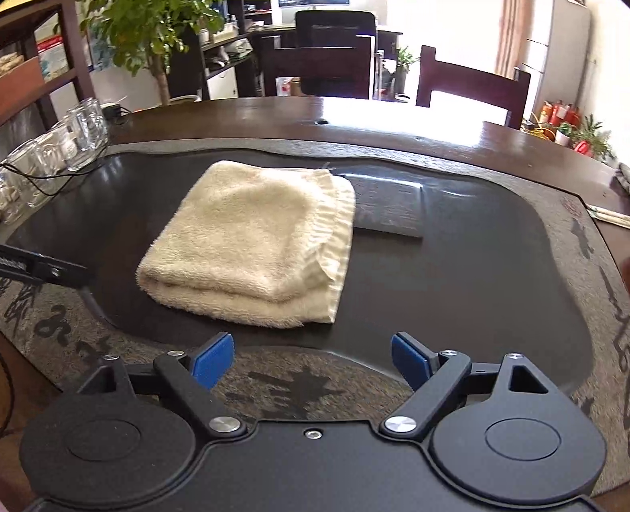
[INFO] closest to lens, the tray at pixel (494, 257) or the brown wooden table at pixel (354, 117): tray
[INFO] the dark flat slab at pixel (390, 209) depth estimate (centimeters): 30.3
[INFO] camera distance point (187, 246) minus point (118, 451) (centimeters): 19.5
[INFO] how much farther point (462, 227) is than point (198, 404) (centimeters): 22.4
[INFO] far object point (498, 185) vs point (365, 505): point (498, 185)
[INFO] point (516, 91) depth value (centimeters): 66.8
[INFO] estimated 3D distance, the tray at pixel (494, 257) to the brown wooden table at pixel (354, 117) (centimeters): 34.7
